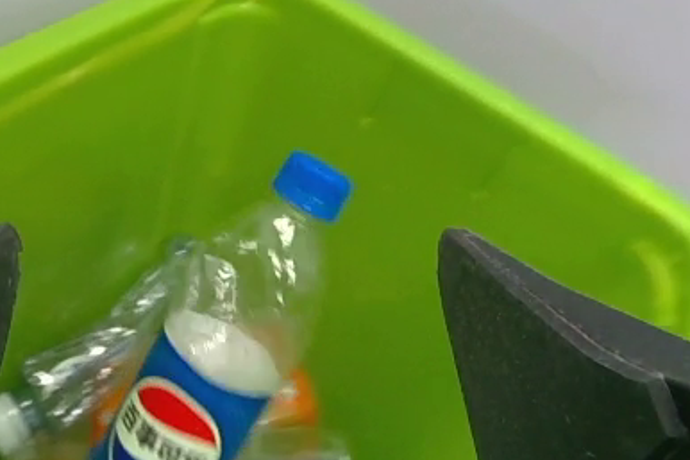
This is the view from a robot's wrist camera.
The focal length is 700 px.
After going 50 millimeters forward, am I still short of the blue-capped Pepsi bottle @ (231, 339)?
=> no
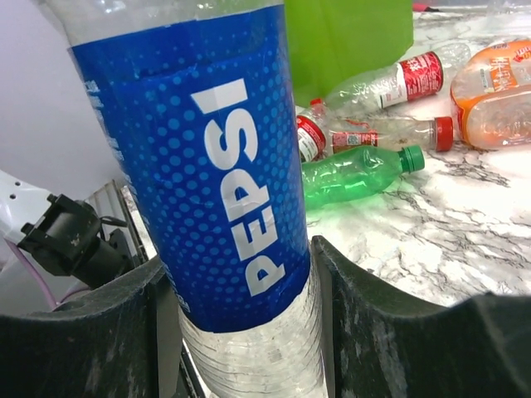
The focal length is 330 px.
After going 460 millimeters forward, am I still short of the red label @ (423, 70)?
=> no
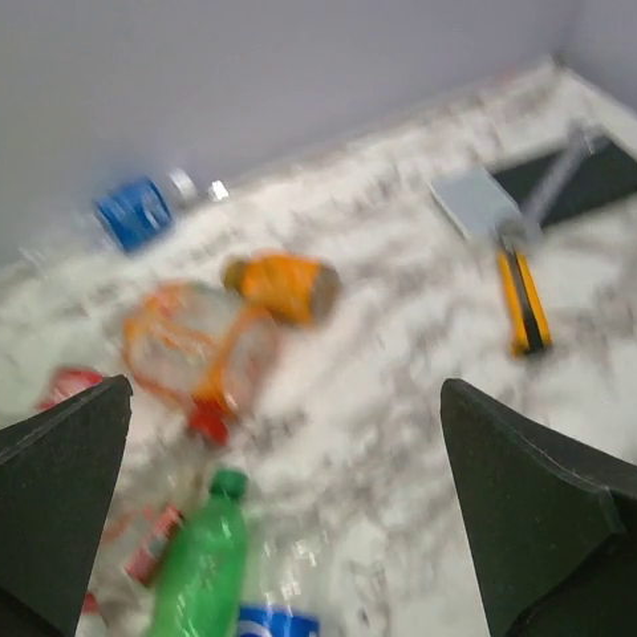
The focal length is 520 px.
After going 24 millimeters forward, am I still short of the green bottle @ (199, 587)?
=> no
